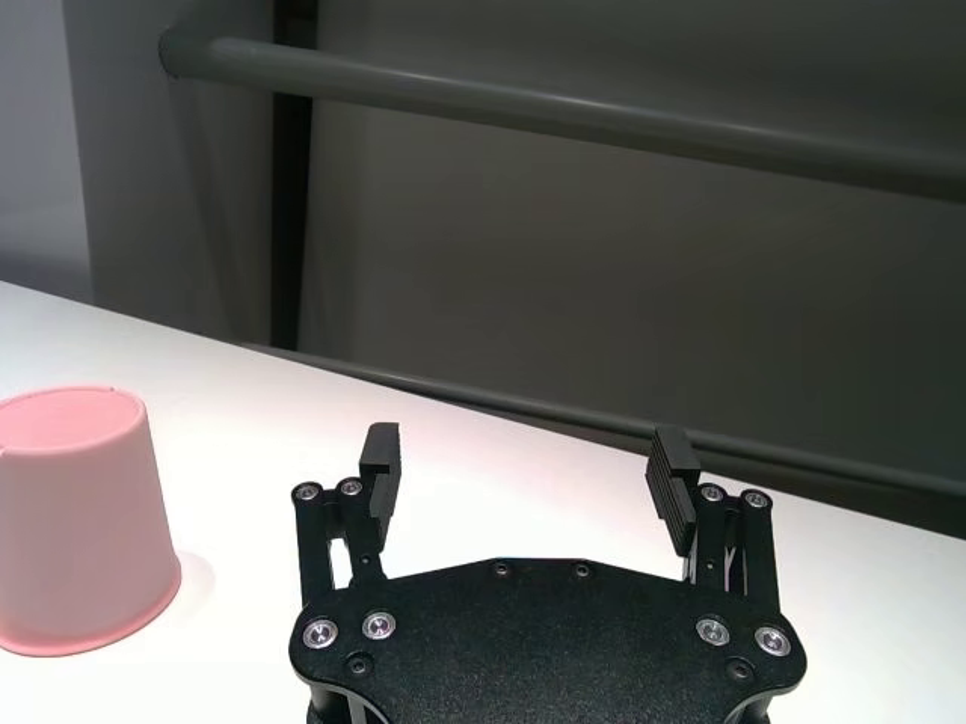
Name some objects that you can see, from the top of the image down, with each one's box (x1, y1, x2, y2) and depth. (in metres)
- gray metal rail: [160, 27, 966, 202]; 0.585 m
- gray metal rail: [243, 344, 966, 499]; 0.751 m
- pink plastic cup: [0, 388, 181, 656]; 0.215 m

